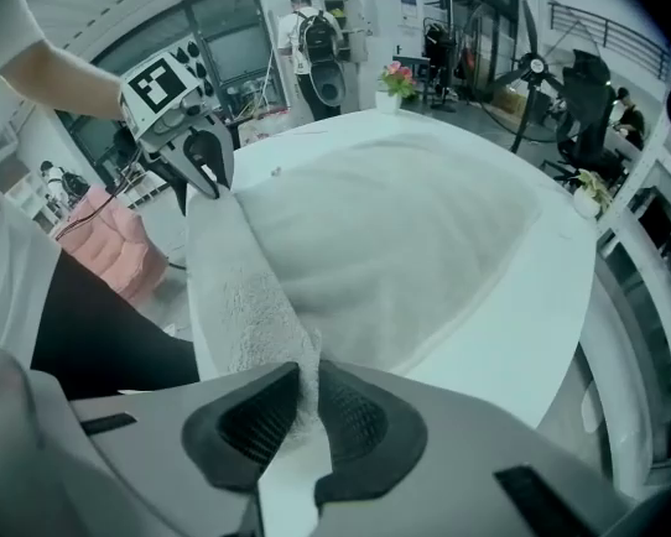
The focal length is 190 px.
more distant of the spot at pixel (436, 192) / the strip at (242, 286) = The spot at pixel (436, 192)
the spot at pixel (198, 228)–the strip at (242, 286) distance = 12.7cm
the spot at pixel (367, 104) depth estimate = 213.6cm
